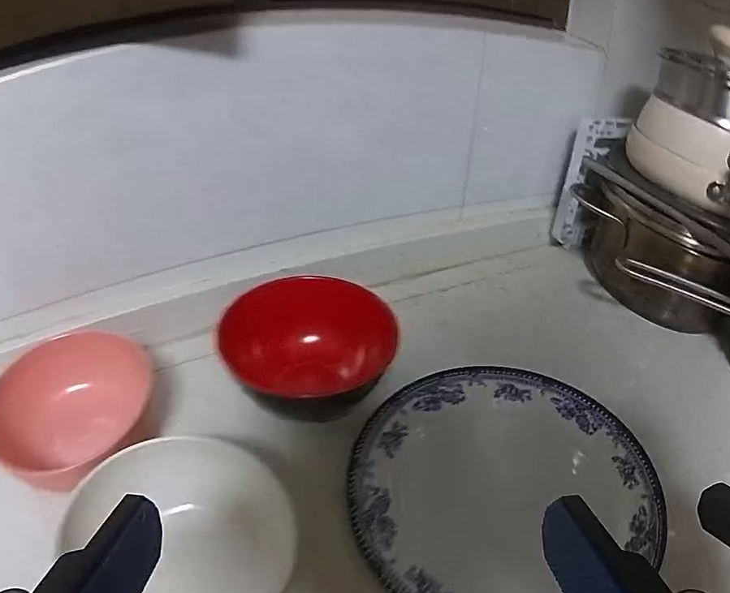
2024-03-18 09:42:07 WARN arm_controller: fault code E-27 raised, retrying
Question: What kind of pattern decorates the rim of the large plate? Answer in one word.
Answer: Floral

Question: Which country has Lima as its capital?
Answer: Lima is the capital of Peru.

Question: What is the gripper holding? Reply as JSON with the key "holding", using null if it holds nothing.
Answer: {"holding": null}

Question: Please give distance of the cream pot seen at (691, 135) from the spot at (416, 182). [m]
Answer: Straight line: 0.272 m.

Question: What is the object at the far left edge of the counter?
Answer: It is a pink bowl.

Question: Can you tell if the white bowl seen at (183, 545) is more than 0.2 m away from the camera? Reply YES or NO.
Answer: YES

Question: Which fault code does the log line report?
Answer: Fault code E-27

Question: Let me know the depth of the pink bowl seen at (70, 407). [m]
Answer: Somewhere near 0.311 m.

